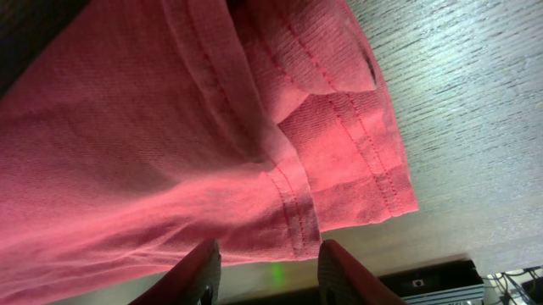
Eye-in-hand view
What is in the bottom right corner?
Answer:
There are some thin, dark cables in the bottom right corner.
farther from camera: the surface at x=179, y=234 or the surface at x=88, y=22?
Answer:
The surface at x=179, y=234.
From this vantage point, how far off is the cloth at pixel x=339, y=161 in inches?
Answer:
4.8 inches.
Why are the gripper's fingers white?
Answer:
They aren't white; they're black.
Which has the larger distance to the camera, the surface at x=352, y=288 or the surface at x=457, y=48?
Answer:
The surface at x=457, y=48.
please estimate depth for the surface at x=300, y=174
I need it in inches.
Answer:
4.6 inches.
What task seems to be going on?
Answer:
Folding or handling cloth
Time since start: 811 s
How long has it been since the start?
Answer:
It has been 811 seconds since the start.
